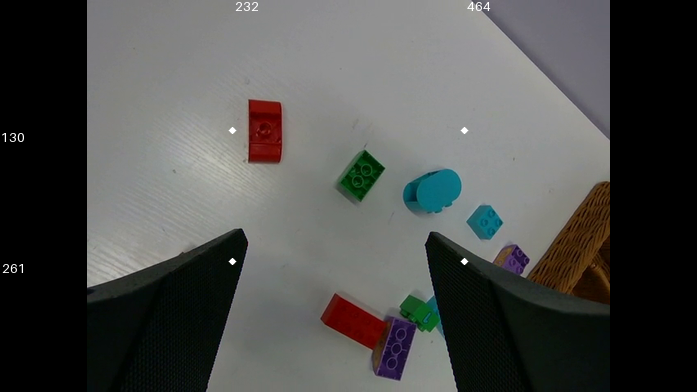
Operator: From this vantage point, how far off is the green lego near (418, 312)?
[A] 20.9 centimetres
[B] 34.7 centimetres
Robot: [B]
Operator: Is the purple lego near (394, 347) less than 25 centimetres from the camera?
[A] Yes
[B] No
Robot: [B]
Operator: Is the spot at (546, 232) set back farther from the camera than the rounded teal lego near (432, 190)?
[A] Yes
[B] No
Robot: [A]
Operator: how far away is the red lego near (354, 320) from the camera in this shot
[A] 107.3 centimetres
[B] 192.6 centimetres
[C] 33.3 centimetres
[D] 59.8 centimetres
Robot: [C]
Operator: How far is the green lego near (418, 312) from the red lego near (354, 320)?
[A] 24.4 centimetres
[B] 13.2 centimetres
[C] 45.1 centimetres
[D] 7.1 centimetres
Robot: [D]
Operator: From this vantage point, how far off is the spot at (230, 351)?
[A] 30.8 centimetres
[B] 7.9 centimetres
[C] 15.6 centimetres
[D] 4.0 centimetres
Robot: [A]
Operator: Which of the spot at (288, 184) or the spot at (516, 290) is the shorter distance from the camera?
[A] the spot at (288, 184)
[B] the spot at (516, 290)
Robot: [B]
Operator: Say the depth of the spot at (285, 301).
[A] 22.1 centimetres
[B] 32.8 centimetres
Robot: [B]
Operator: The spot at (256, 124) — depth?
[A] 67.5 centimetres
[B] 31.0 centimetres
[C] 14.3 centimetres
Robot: [B]
